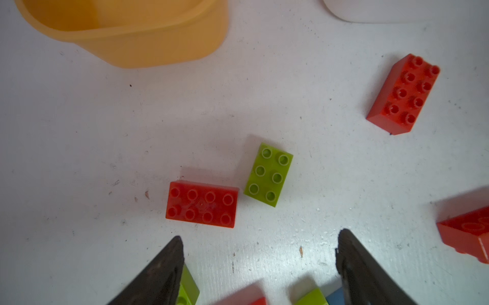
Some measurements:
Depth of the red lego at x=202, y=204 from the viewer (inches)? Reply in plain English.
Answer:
In this image, the depth of the red lego at x=202, y=204 is roughly 6.1 in.
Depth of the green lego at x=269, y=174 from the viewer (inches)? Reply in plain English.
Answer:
In this image, the depth of the green lego at x=269, y=174 is roughly 6.2 in.
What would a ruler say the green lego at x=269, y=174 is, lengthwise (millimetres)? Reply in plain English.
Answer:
The length of the green lego at x=269, y=174 is about 47 mm.
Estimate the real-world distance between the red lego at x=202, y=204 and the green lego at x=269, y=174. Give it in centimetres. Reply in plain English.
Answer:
The green lego at x=269, y=174 lies at a distance from the red lego at x=202, y=204 of about 6.5 cm.
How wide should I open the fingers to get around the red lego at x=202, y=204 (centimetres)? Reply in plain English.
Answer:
The physical width of the red lego at x=202, y=204 comes out to 3.4 cm.
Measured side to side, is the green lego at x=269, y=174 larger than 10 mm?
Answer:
yes
